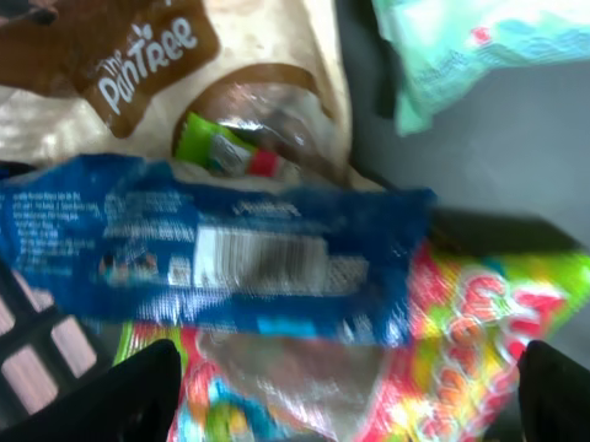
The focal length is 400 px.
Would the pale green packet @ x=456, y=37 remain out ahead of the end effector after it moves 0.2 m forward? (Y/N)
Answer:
N
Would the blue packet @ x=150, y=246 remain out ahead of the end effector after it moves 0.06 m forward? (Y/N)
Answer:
N
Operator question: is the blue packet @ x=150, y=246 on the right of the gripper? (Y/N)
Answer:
N
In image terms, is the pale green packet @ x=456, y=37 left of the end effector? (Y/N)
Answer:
N
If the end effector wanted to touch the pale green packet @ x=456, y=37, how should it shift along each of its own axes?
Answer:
right by 0.039 m, up by 0.069 m, forward by 0.078 m
